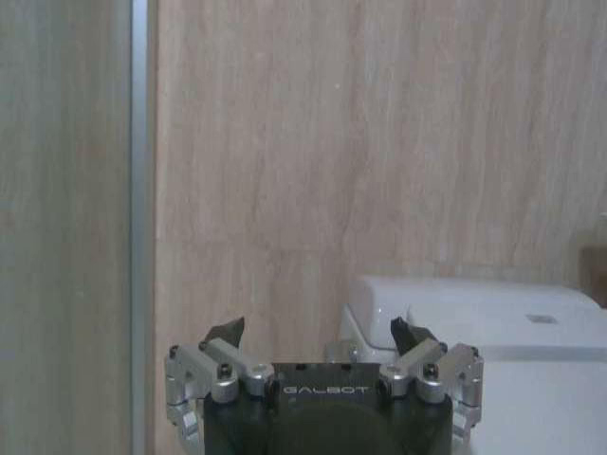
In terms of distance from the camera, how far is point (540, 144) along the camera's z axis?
2.190ft

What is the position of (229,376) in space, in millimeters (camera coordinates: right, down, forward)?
(-34, 46, 131)

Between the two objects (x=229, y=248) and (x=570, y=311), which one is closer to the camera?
(x=570, y=311)

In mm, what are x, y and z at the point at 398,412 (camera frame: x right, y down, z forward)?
(35, 52, 119)

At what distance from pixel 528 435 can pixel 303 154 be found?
455 mm

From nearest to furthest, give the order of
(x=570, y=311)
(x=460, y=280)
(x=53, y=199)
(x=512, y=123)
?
(x=570, y=311), (x=53, y=199), (x=460, y=280), (x=512, y=123)

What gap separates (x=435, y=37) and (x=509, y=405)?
516mm

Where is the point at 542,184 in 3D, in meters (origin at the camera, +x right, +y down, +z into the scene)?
(0.525, -0.082, 0.681)

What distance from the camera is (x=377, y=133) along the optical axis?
610 mm

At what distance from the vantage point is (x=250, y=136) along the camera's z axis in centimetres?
57.5

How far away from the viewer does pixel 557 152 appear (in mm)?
676

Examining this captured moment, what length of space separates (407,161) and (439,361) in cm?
52.9

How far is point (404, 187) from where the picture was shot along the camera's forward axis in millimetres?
634

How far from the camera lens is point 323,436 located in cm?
10.6

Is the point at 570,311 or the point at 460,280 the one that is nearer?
the point at 570,311

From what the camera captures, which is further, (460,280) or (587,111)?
(587,111)

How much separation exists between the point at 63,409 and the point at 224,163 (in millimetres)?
427

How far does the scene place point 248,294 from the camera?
1.999 ft

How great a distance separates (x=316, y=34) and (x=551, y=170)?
0.567 metres

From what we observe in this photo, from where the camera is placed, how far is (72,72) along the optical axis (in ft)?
1.604

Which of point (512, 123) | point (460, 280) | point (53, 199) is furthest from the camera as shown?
point (512, 123)

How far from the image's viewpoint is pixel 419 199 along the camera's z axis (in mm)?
642

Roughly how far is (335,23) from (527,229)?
546mm
